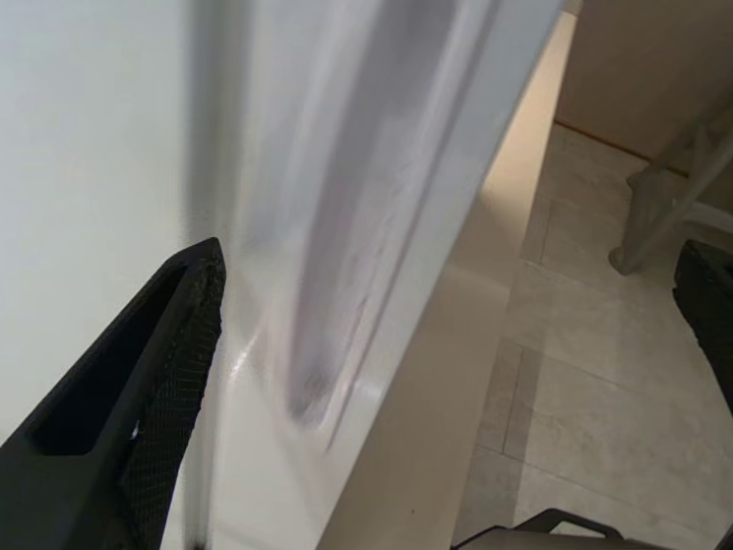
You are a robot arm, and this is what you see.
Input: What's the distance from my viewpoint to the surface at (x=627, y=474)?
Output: 1.48 m
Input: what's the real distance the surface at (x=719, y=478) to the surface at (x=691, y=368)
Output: 0.32 m
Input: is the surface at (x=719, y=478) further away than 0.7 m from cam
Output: yes
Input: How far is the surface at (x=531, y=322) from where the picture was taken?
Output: 1.72 m
